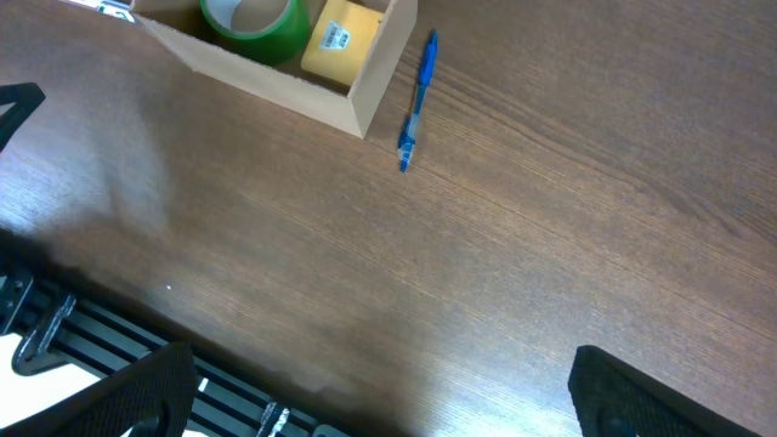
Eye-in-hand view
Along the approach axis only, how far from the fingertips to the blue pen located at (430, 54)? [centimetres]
Close to 34.8 centimetres.
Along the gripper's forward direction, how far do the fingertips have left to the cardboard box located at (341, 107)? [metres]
About 0.249 metres.
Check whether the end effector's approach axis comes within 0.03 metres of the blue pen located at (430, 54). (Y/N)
N
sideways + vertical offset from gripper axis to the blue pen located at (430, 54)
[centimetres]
It's 4.2 centimetres right and 5.7 centimetres up.
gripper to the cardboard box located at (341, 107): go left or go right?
That's left.
